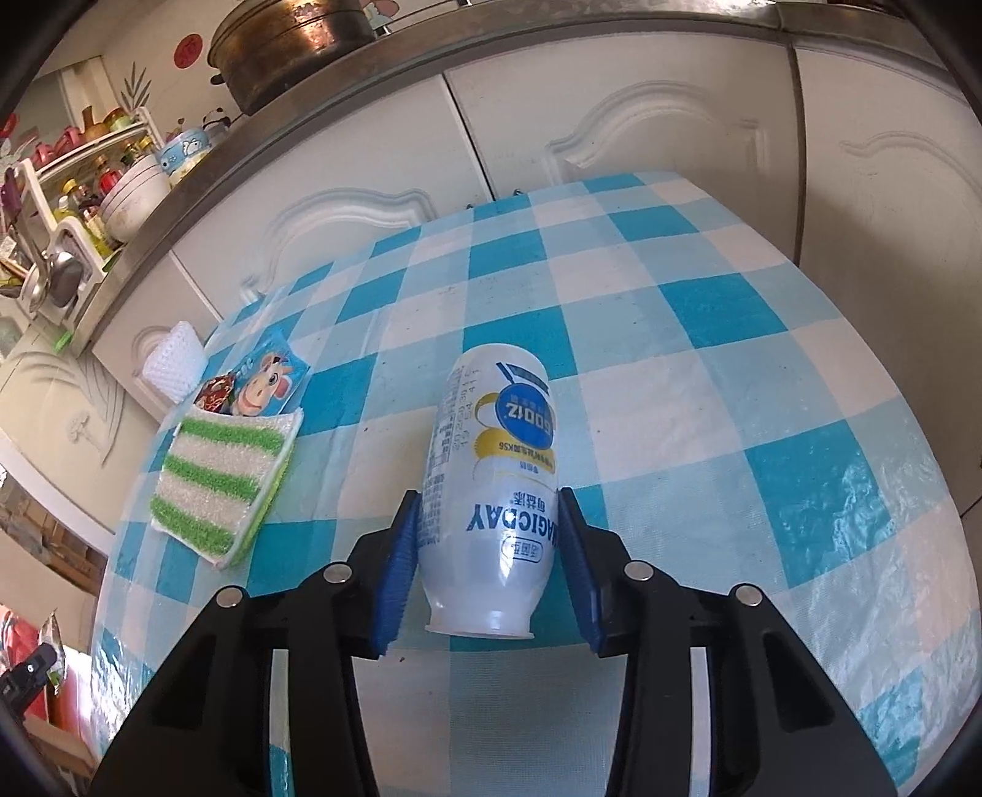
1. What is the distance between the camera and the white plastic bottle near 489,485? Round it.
4 inches
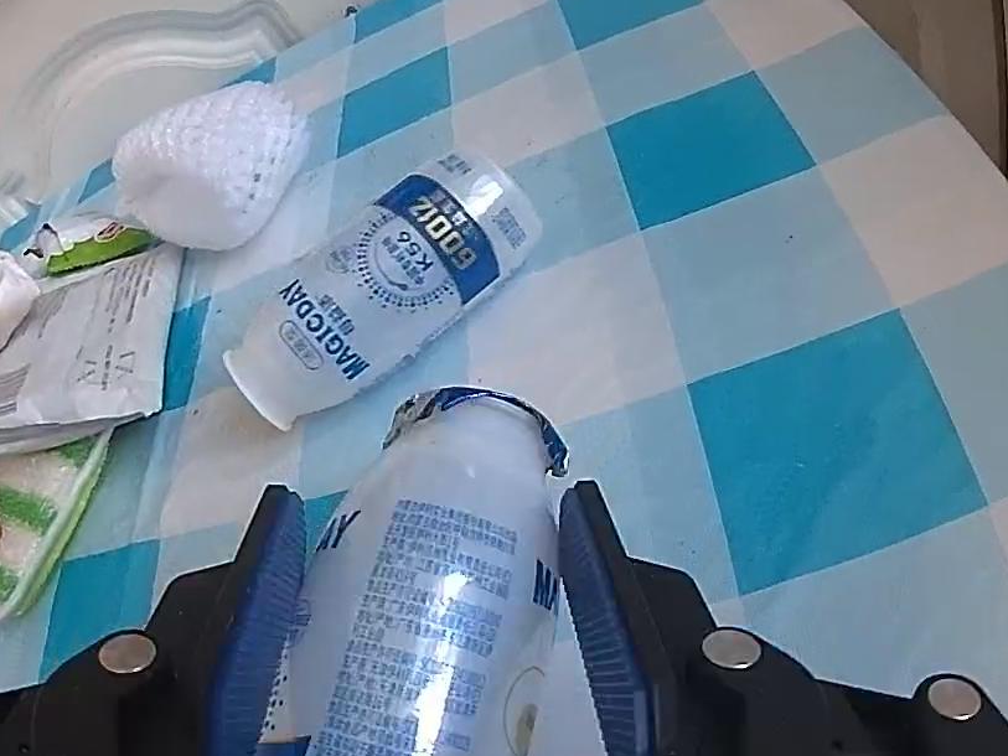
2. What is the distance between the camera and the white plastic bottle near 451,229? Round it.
8 inches
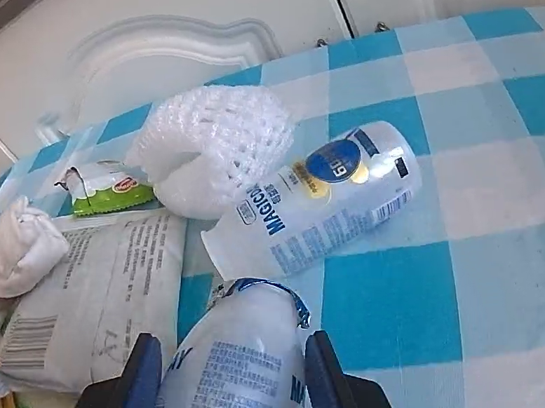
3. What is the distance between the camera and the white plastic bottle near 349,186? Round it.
7 inches
